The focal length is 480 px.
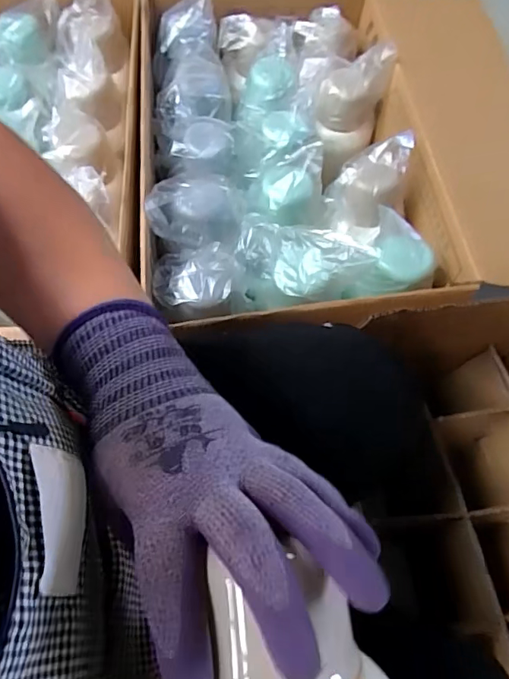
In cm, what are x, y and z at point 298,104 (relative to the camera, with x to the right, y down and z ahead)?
(6.0, -34.7, 80.3)

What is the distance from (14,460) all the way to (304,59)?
3.085 ft

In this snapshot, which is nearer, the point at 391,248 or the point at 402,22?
the point at 391,248

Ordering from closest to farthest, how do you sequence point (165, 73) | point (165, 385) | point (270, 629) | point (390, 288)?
point (270, 629) → point (165, 385) → point (390, 288) → point (165, 73)

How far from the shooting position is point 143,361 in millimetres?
256

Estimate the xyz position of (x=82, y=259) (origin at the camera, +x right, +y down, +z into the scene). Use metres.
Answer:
(-0.114, -0.047, 0.314)

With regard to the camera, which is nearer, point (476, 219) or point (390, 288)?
point (390, 288)

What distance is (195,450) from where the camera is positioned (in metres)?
0.215

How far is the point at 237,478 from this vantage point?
0.211 metres

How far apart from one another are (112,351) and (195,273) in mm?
374

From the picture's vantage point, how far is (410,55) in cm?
96.8

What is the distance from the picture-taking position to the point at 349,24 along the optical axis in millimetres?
973

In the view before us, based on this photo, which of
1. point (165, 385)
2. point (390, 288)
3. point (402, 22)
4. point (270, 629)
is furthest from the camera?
point (402, 22)

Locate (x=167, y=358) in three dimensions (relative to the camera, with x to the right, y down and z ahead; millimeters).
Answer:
(-50, 14, 262)

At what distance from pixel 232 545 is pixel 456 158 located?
0.989m

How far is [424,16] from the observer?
37.10 inches

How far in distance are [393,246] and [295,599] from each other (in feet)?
1.839

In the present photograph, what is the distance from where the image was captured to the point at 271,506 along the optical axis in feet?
0.668

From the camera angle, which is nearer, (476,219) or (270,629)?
(270,629)

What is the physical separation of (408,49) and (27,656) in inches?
42.42

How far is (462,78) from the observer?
0.955 meters

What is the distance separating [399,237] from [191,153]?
333 millimetres

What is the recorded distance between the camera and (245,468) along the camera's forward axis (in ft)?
0.708
